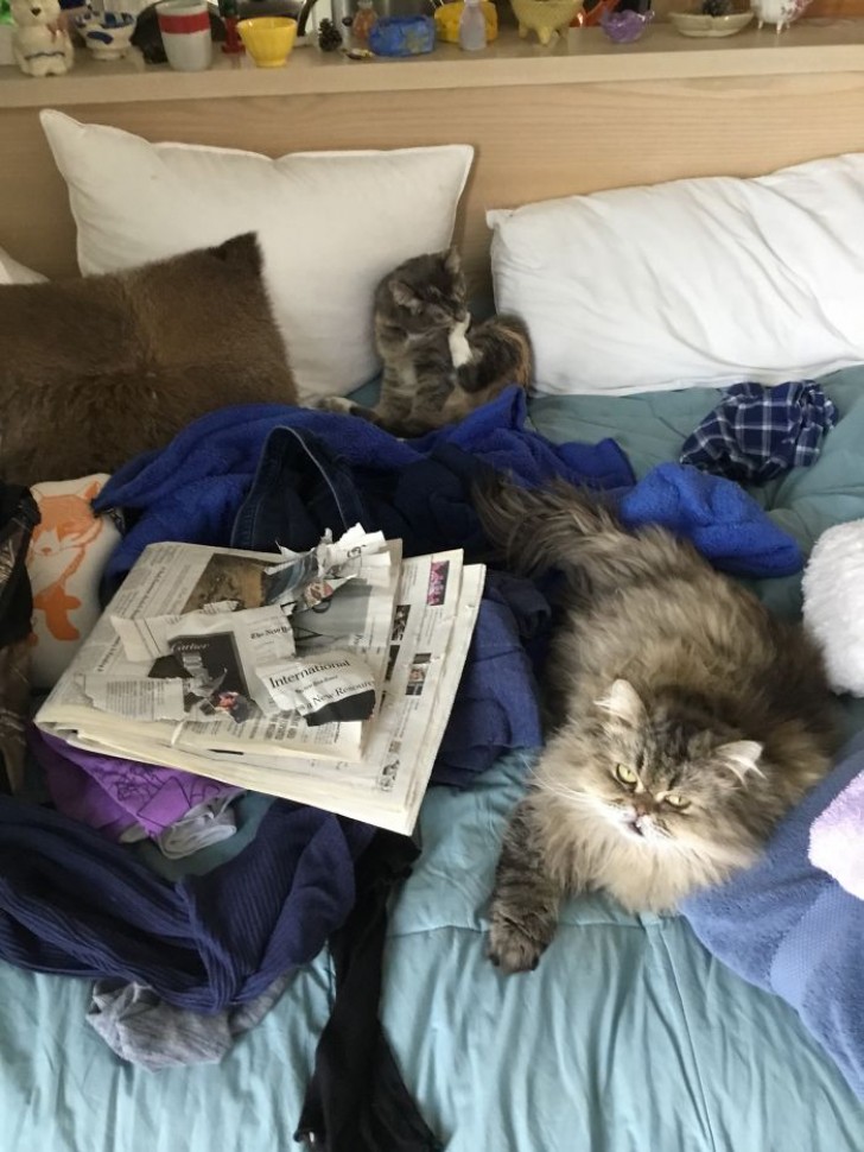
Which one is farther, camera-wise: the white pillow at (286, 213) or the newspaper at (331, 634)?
The white pillow.
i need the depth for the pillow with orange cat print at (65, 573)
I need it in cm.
The camera is 137.3cm from the pillow with orange cat print at (65, 573).
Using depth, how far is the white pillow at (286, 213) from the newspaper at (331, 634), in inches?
That's roughly 23.7in.
